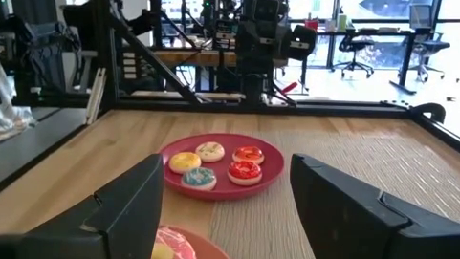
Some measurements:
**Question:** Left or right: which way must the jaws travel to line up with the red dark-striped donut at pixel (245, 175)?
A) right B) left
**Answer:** A

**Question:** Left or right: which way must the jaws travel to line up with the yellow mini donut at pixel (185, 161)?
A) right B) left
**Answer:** B

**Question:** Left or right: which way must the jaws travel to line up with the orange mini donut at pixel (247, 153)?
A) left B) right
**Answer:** B

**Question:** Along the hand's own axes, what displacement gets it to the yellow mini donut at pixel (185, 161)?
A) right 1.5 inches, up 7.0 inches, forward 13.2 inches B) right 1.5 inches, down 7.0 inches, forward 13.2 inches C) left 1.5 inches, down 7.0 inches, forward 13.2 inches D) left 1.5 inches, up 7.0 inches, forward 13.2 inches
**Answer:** C

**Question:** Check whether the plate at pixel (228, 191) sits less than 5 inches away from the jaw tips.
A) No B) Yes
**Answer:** A

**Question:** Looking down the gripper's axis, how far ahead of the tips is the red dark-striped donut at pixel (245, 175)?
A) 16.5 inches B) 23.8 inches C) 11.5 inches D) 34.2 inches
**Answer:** C

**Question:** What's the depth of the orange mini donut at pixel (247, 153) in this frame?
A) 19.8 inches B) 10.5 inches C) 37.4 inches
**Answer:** A

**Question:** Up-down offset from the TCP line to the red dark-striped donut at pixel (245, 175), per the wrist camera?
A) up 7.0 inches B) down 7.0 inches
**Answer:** B

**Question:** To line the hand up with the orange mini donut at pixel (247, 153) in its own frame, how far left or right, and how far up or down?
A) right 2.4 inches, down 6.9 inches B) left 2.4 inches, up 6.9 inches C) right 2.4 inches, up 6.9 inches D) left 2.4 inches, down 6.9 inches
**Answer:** A

